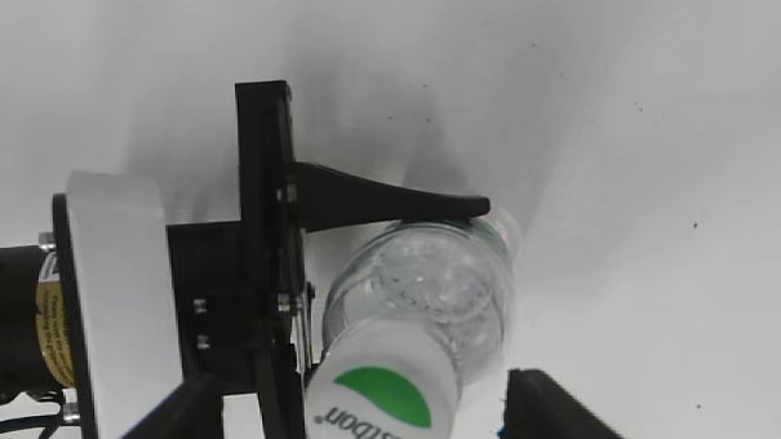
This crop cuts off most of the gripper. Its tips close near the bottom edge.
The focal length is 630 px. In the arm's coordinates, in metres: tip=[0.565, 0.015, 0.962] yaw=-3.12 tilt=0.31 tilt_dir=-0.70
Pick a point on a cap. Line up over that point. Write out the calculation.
Cap: pixel (381, 421)
Going straight down, the gripper lands at: (374, 401)
Offset right in the picture: about 0.001 m
Offset up in the picture: about -0.004 m
Picture right, in the arm's axes = (cos(yaw), sin(yaw)) = (cos(-3.12), sin(-3.12)) = (-1.000, -0.022)
Picture up, in the arm's axes = (-sin(yaw), cos(yaw)) = (0.022, -1.000)
Move = offset right * picture right + offset up * picture up = 0.001 * (-1.000, -0.022) + (-0.004) * (0.022, -1.000) = (-0.001, 0.004) m
New position = tip + move = (0.565, 0.015) + (-0.001, 0.004) = (0.564, 0.019) m
Length of the move = sqrt((-0.001)^2 + 0.004^2) = 0.004 m
Lined up before the move (within 0.02 m)? 0.004 < 0.02, so yes
